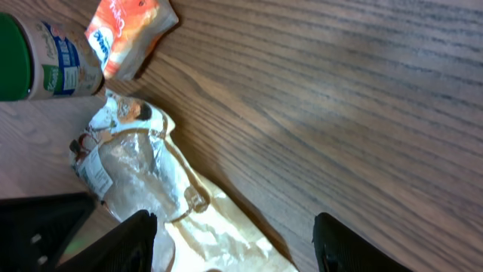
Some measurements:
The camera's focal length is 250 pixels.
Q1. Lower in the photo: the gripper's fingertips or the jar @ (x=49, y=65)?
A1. The gripper's fingertips

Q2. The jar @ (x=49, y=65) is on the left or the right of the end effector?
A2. Left

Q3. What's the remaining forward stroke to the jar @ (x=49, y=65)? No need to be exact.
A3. 0.12 m

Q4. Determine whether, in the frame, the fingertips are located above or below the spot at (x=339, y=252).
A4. Above

